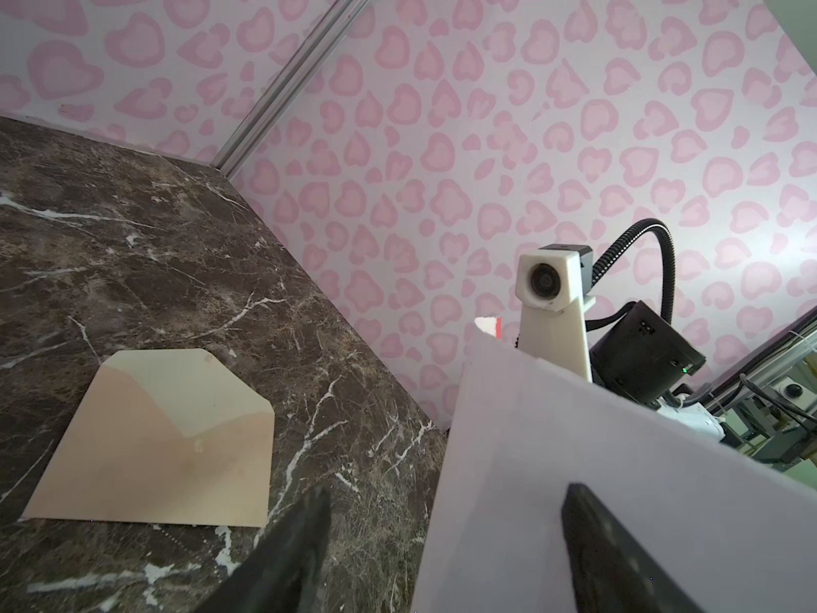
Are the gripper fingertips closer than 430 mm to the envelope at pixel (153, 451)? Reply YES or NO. YES
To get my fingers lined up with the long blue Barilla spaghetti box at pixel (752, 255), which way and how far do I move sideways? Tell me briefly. The camera can't see the long blue Barilla spaghetti box from here.
